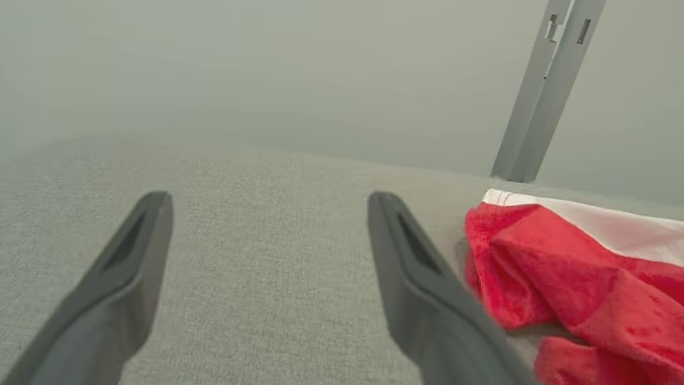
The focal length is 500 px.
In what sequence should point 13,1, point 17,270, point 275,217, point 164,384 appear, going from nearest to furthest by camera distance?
point 164,384 → point 17,270 → point 275,217 → point 13,1

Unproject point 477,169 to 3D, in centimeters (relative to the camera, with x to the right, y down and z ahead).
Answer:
(21.5, -3.9, 85.8)

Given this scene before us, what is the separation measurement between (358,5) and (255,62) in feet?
0.569

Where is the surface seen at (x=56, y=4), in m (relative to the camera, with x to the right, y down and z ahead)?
(-0.440, -0.295, 0.691)

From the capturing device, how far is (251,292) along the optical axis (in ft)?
1.010

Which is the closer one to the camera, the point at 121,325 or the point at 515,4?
the point at 121,325

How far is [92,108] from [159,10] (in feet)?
0.682

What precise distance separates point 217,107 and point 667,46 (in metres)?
0.666

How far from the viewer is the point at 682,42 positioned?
30.83 inches

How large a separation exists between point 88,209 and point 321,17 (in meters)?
0.492

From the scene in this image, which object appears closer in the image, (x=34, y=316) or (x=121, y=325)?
(x=121, y=325)

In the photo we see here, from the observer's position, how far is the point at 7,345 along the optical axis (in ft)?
0.788

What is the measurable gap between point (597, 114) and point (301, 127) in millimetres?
451

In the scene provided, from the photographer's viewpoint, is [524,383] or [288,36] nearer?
[524,383]

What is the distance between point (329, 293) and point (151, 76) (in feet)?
1.916

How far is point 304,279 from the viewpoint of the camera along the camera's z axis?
1.073ft

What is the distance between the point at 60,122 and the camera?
779 mm

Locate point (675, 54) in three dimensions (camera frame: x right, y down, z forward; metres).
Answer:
(0.474, -0.201, 0.791)

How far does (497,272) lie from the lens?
0.359 meters

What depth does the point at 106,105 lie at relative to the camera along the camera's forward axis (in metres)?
0.771

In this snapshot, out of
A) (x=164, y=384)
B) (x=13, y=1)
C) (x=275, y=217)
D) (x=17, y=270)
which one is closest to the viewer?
(x=164, y=384)

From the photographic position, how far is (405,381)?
0.274 metres

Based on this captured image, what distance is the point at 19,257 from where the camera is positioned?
300mm
